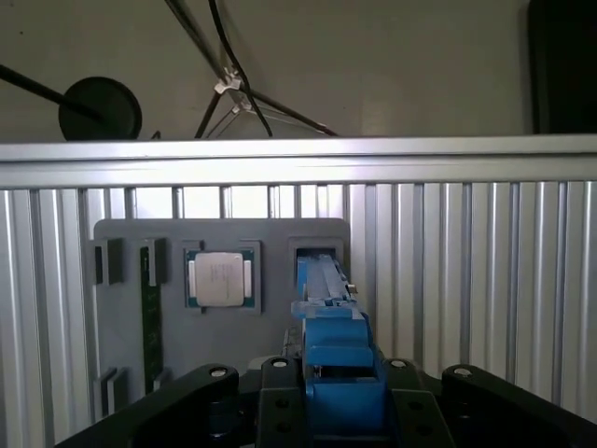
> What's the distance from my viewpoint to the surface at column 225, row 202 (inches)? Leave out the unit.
12.1
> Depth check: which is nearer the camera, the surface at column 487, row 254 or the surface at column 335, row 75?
surface at column 487, row 254
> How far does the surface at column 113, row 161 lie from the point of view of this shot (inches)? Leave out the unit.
12.0
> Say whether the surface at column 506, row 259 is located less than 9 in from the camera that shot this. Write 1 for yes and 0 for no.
0
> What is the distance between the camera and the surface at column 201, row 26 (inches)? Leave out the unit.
44.4
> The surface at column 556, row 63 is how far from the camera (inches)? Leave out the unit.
41.2
